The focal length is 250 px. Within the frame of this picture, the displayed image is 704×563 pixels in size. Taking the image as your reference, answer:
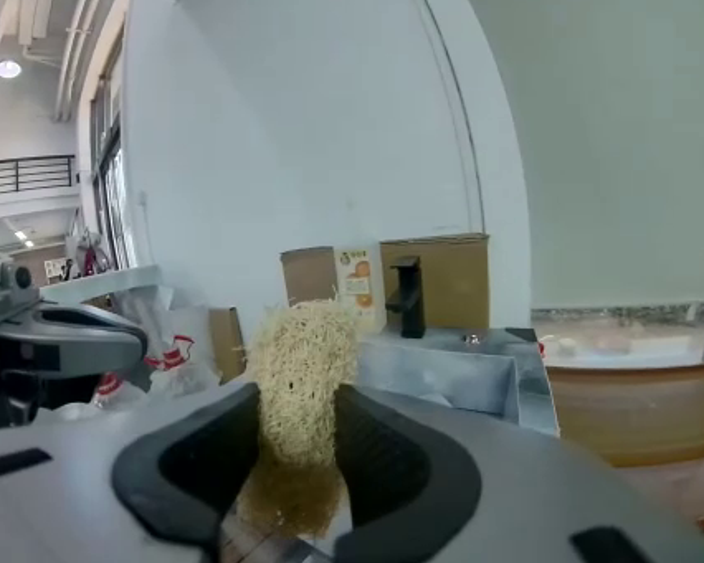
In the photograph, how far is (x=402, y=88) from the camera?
531 millimetres

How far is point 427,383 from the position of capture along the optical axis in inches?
19.89

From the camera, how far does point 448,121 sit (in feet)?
1.682

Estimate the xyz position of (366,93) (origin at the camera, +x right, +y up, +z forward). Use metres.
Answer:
(0.055, 0.499, 0.573)

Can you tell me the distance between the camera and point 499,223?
1.672 feet

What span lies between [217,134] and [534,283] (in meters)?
1.192

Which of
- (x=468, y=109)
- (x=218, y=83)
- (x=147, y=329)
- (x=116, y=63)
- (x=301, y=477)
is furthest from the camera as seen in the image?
(x=116, y=63)

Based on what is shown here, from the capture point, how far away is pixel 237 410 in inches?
2.97

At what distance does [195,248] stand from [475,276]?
1186 mm

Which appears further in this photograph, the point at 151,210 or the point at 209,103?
the point at 151,210

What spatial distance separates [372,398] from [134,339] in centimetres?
15.6

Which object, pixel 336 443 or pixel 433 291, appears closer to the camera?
pixel 336 443

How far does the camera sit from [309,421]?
0.300 ft

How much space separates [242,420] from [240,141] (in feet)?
3.292

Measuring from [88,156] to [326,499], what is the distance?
5648 mm

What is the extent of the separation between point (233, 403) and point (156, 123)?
1.816m

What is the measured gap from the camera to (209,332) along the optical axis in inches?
42.94

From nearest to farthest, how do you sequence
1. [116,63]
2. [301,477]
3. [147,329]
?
[301,477] < [147,329] < [116,63]

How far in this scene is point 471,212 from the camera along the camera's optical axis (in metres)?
0.544

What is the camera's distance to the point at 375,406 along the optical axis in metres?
0.079

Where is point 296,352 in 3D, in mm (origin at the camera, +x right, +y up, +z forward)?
(-22, -29, 97)

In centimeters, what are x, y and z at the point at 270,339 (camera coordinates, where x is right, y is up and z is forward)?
(-3.3, -2.4, 9.8)

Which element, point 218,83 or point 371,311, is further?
point 218,83
